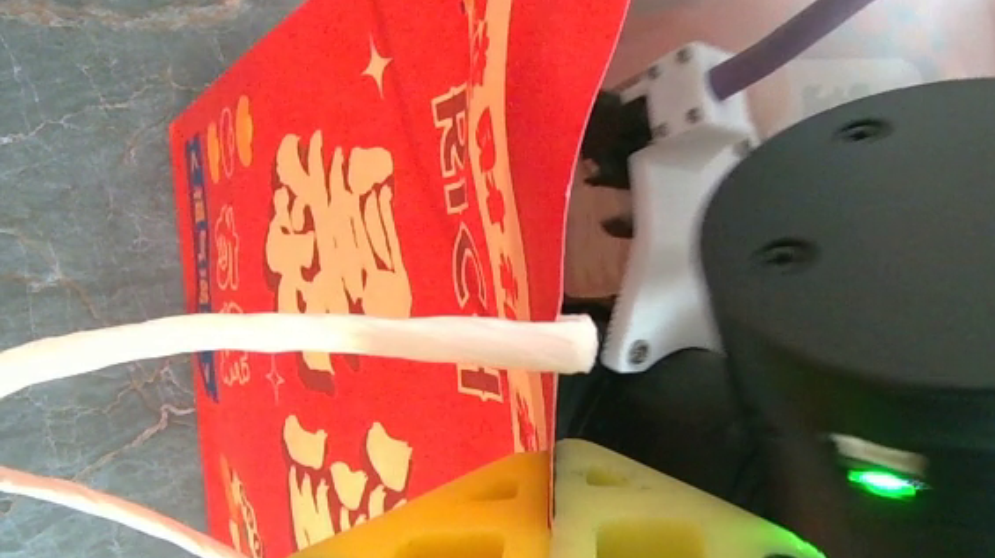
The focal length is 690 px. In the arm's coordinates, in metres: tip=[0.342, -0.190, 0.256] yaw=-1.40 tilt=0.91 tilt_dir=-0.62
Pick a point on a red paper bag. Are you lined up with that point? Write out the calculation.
Red paper bag: at (377, 164)
Where the gripper would land, going straight down: (163, 376)
Gap right in the picture: about -0.003 m
Gap up in the picture: about 0.052 m
Picture right, in the arm's axes = (cos(yaw), sin(yaw)) = (cos(-1.40), sin(-1.40)) = (0.170, -0.985)
Picture up, in the arm's axes = (-sin(yaw), cos(yaw)) = (0.985, 0.170)
Move = gap right * picture right + gap up * picture up = -0.003 * (0.170, -0.985) + 0.052 * (0.985, 0.170) = (0.051, 0.012) m
Goal = tip + move = (0.342, -0.190) + (0.051, 0.012) = (0.393, -0.178) m
Length of the move = sqrt(0.051^2 + 0.012^2) = 0.052 m
Lined up (within 0.02 m)? 0.052 >= 0.02, so no
